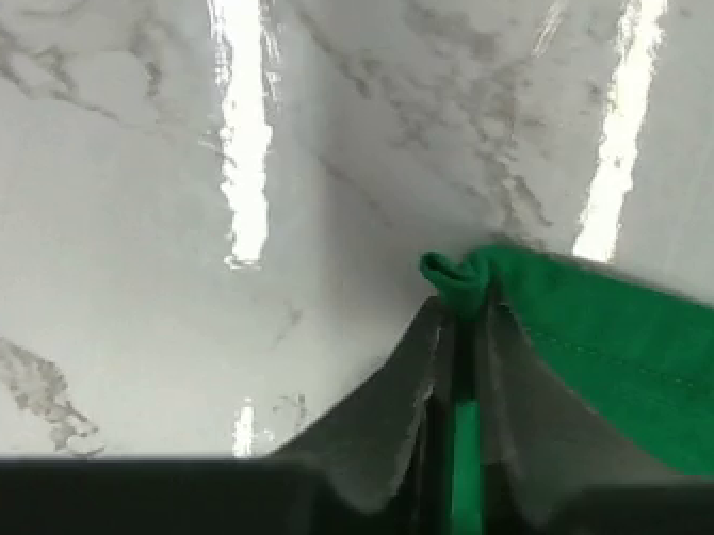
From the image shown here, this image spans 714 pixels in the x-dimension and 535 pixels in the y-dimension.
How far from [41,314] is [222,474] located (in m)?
0.130

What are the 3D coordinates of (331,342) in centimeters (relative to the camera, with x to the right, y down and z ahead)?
(-0.4, 1.3, 15.7)

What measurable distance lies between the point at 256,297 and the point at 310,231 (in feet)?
0.056

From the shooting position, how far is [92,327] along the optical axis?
0.514 feet

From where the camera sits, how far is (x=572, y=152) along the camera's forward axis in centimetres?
13.2

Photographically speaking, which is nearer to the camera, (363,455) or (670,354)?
(363,455)

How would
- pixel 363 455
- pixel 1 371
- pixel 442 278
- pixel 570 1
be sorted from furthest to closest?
pixel 1 371, pixel 442 278, pixel 570 1, pixel 363 455

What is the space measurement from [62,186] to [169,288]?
0.025 metres

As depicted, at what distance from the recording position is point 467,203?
139mm

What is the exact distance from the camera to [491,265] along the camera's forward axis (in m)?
0.144

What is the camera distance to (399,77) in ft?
0.417

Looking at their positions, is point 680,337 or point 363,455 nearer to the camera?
point 363,455

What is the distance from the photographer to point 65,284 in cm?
15.2

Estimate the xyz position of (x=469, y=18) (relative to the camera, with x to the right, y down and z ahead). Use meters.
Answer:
(0.017, -0.037, 0.121)

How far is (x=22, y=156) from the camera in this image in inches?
5.43

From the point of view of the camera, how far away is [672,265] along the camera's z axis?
0.472 ft

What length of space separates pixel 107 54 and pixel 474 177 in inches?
2.32

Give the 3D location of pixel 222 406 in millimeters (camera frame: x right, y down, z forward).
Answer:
(-25, 26, 167)

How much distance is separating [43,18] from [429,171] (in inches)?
2.41

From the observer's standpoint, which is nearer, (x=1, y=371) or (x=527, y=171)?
(x=527, y=171)

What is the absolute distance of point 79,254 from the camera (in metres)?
0.148

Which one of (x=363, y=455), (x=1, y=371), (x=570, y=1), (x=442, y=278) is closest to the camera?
(x=363, y=455)
